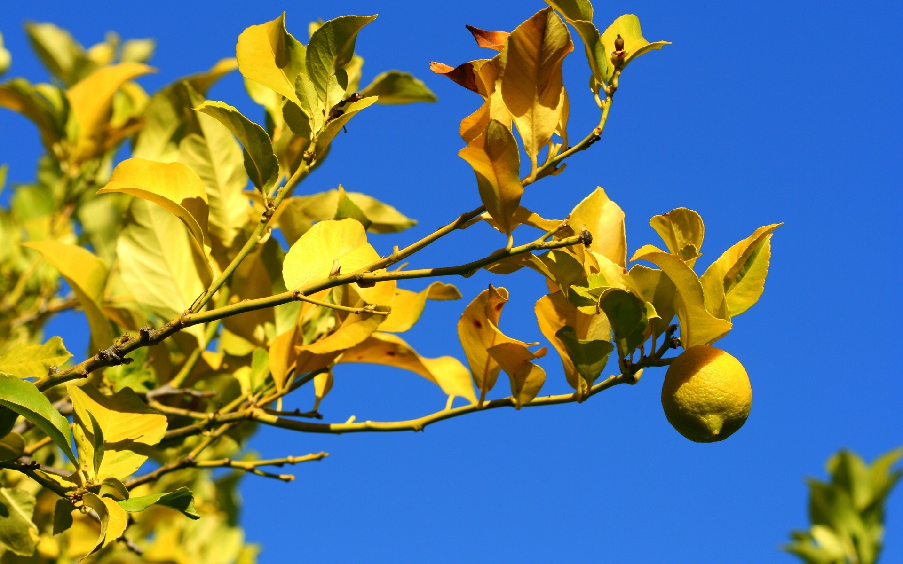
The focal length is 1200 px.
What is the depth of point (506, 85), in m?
0.83
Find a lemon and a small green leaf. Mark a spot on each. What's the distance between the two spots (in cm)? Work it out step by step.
Lemon: pixel (706, 395), depth ~ 81.1 cm
Small green leaf: pixel (250, 143), depth ~ 83.7 cm
Difference across the image ~ 35.7 cm
Depth difference = 83.7 - 81.1 = 2.6 cm
Straight-line distance = sqrt(difference across the image**2 + depth difference**2) = sqrt(35.7**2 + 2.6**2) = 35.8 cm
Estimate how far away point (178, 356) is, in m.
1.17
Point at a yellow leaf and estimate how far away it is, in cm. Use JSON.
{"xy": [535, 78], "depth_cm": 82.8}
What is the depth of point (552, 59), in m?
0.82
